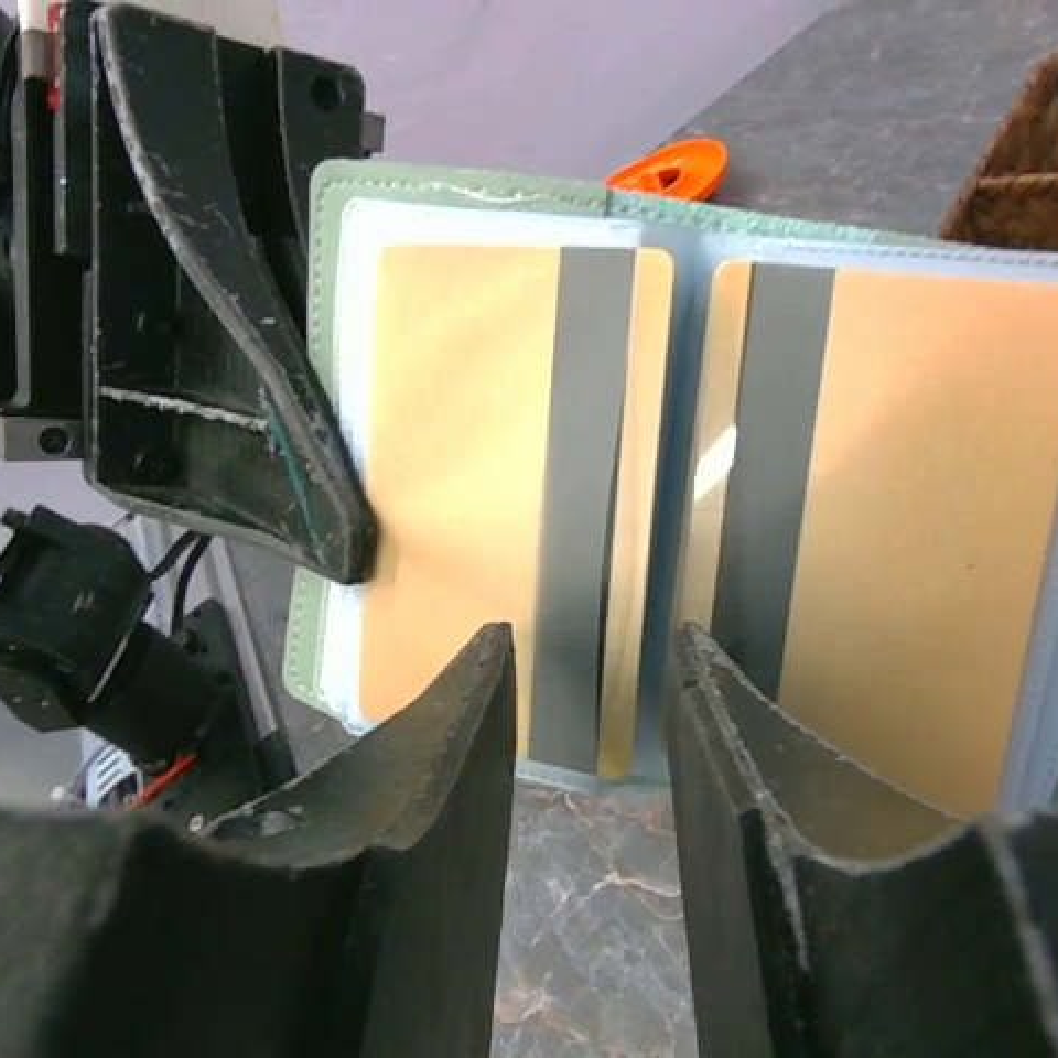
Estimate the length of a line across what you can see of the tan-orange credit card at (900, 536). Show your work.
Actual size ≈ 5.2 cm
Opposite edges: (690, 514), (1047, 553)
Size in the image = √((1047 - 690)² + (553 - 514)²) = 359 px
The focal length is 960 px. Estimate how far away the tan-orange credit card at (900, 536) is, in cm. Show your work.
Distance from the camera = focal length × actual size / size in the image = 960 × 5.2 / 359 = 13.9 cm
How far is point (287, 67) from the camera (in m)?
0.203
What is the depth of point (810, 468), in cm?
14.4
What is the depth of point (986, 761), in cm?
14.4
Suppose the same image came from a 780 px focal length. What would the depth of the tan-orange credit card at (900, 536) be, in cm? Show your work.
Distance from the camera = focal length × actual size / size in the image = 780 × 5.2 / 359 = 11.3 cm
